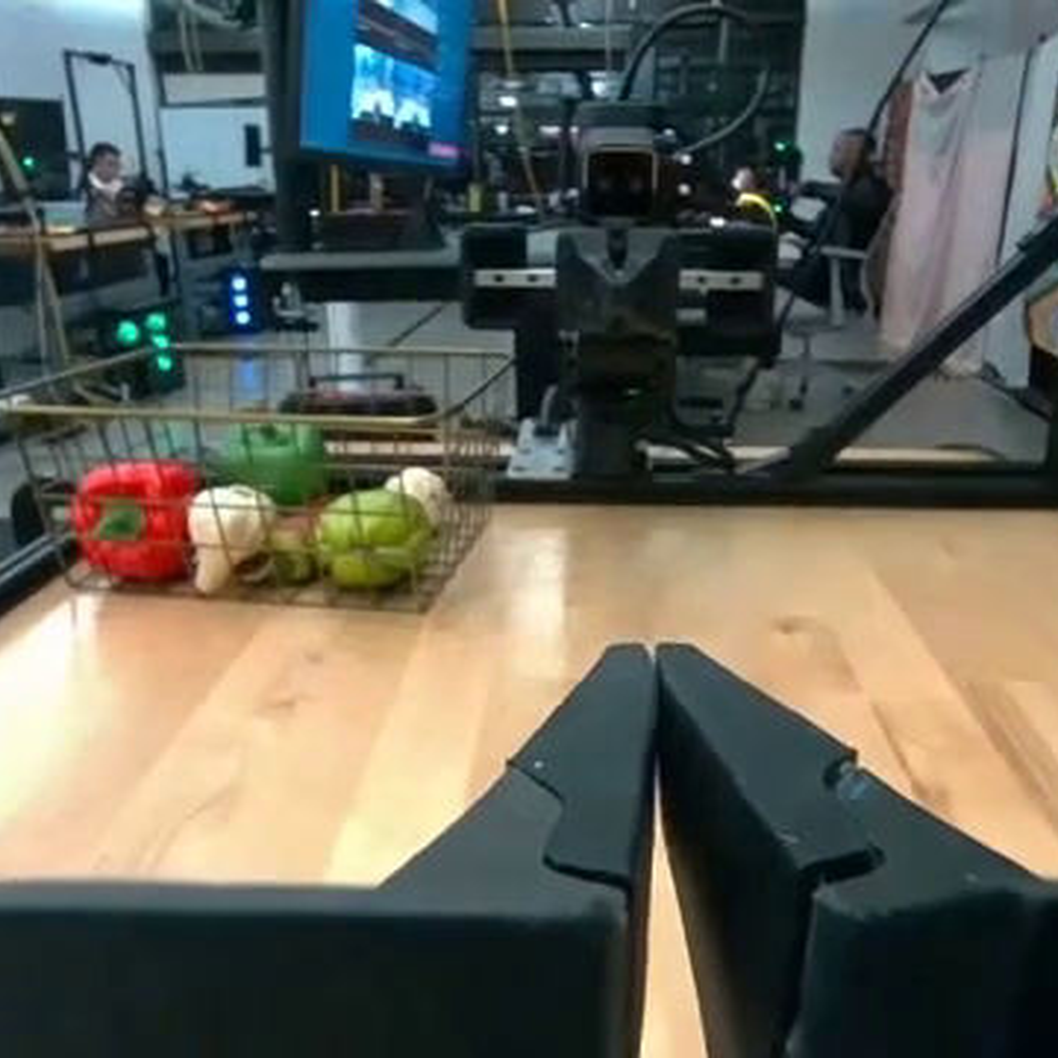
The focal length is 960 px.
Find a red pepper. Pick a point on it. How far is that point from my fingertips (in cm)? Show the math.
Where the fingertips would meet: pixel (654, 705), depth: about 11.0 cm
Red pepper: pixel (136, 495), depth: about 59.0 cm
Forward = object depth - fingertip depth = 59.0 - 11.0 = 48.0 cm
Right of the fingertips: about -27.7 cm
Down from the fingertips: about -4.6 cm
Straight-line distance = sqrt(forward^2 + right^2 + down^2) = sqrt(48.0^2 + (-27.7)^2 + (-4.6)^2) = 55.6 cm
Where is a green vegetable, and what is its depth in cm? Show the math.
Location: (371, 527)
Edges: (315, 537), (430, 537)
Size in pixels = 430 - 315 = 115 px
True size: about 6.9 cm
Distance from the camera = focal length * true size / size in pixels = 960 * 6.9 / 115 = 57.6 cm
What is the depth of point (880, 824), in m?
0.07
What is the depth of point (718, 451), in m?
0.78
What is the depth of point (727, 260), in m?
0.59
